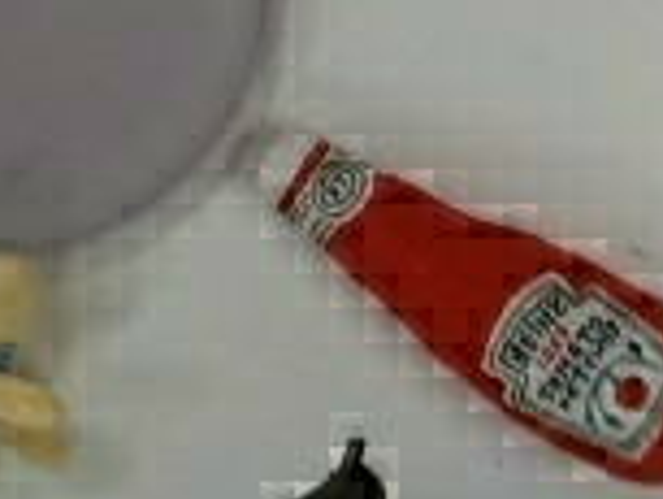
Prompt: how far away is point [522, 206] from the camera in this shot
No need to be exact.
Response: about 55 centimeters

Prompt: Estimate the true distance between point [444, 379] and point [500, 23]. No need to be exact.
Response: about 15 centimeters

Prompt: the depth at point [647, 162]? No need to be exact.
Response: about 55 centimeters

